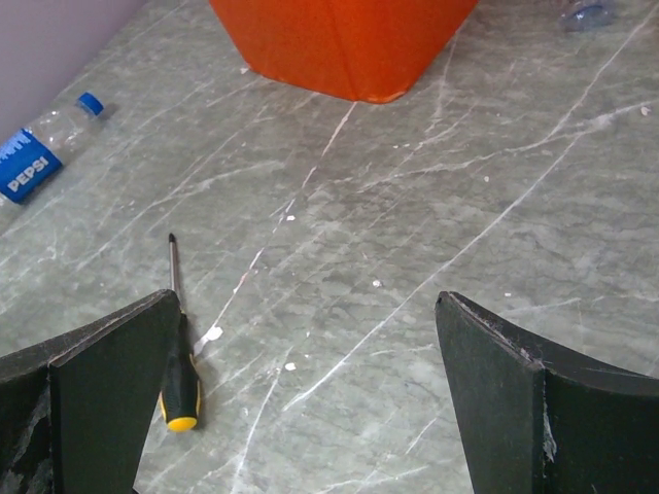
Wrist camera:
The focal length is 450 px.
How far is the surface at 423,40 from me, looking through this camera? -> 44.7 centimeters
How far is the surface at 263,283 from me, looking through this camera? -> 39.5 centimeters
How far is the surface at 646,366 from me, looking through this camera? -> 27.9 centimeters
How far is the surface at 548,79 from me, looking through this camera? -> 41.8 centimeters
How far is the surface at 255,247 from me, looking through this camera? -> 41.8 centimeters
